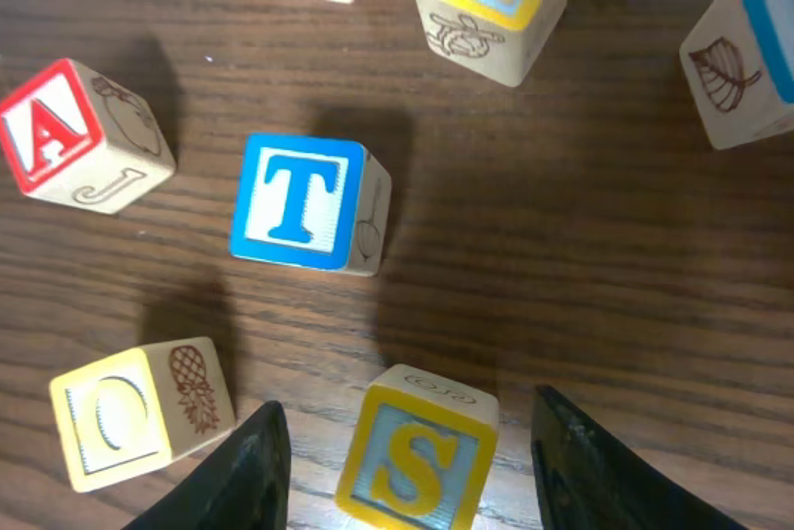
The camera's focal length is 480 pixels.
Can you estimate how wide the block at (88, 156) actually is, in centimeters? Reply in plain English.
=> The real-world width of the block at (88, 156) is close to 4.3 cm.
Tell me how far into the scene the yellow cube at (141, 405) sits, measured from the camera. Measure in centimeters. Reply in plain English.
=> In camera coordinates, the yellow cube at (141, 405) has a depth of 11.6 cm.
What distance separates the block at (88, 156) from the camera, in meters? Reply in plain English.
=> The camera sees the block at (88, 156) at a depth of 0.125 m.
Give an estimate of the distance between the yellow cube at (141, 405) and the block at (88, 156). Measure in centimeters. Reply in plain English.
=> A straight line from the yellow cube at (141, 405) to the block at (88, 156) would be 6.6 cm long.
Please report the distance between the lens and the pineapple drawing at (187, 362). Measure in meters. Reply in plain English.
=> The distance from the camera to the pineapple drawing at (187, 362) is 0.130 m.
